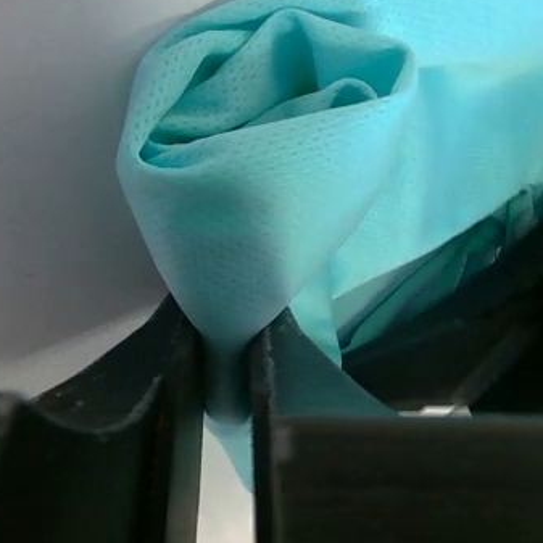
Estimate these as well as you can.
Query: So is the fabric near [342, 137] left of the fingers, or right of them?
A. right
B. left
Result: A. right
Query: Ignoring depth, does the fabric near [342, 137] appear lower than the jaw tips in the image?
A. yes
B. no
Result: B. no
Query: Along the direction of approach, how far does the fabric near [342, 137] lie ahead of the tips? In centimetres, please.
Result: 0.5 cm
